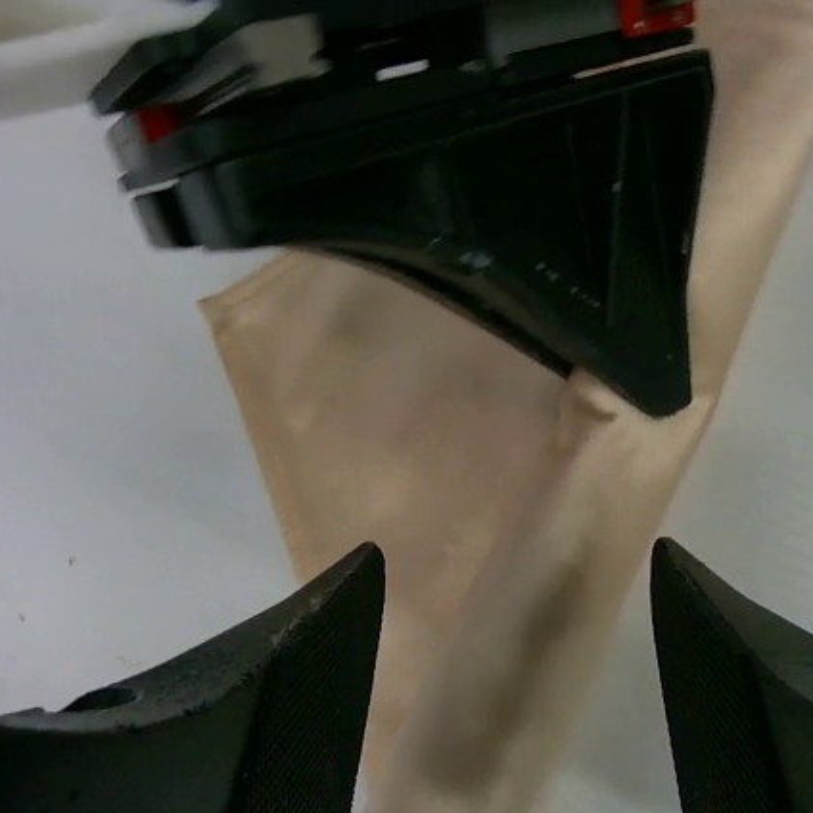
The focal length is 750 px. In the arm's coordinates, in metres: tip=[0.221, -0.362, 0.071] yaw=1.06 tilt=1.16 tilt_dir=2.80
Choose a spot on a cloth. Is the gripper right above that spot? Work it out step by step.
Cloth: pixel (511, 599)
Going straight down, the gripper lands at: (559, 573)
Gap right in the image ≈ -0.013 m
Gap up in the image ≈ -0.006 m
Image right, in the arm's axes = (cos(yaw), sin(yaw)) = (cos(1.06), sin(1.06)) = (0.489, 0.872)
Image up, in the arm's axes = (-sin(yaw), cos(yaw)) = (-0.872, 0.489)
Move = gap right · image right + gap up · image up = -0.013 · (0.489, 0.872) + (-0.006) · (-0.872, 0.489) = (-0.001, -0.014) m
Target = tip + move = (0.221, -0.362) + (-0.001, -0.014) = (0.220, -0.376) m
Distance to move = √((-0.001)² + (-0.014)²) = 0.014 m
Lined up (within 0.02 m)? 0.014 < 0.02, so yes
